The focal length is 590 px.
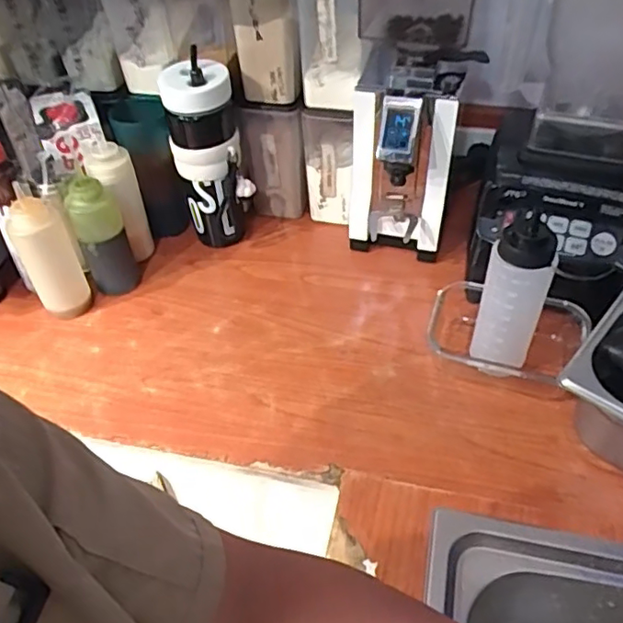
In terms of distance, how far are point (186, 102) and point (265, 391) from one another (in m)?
0.353

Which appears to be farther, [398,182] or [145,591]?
[398,182]

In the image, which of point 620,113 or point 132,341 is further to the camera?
point 132,341

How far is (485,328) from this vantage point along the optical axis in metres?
0.617

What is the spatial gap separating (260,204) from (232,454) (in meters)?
0.428

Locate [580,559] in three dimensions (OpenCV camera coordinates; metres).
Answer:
(0.239, 0.220, 0.520)

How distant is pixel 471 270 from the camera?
2.339ft

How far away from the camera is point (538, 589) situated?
53.1 cm

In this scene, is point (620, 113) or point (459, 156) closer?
point (620, 113)

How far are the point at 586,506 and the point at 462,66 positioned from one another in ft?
1.683

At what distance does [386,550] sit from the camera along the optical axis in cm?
53.2

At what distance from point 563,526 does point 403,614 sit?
0.869ft

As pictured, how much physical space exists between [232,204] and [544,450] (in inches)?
19.55

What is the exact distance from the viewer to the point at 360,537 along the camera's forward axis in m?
0.542

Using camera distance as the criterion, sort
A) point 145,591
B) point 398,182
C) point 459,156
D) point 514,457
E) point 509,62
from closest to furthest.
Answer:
point 145,591 → point 514,457 → point 509,62 → point 398,182 → point 459,156

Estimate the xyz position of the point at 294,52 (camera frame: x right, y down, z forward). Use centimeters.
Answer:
(-2.2, -32.8, 74.3)

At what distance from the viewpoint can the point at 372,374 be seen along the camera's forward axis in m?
0.677

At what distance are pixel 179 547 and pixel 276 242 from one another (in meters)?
0.611

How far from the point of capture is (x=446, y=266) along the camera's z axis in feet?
2.622

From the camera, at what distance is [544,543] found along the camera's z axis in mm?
531

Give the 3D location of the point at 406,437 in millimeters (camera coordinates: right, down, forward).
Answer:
(100, 133, 616)

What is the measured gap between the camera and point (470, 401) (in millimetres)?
642

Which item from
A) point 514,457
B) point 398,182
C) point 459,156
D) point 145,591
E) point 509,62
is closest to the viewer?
point 145,591
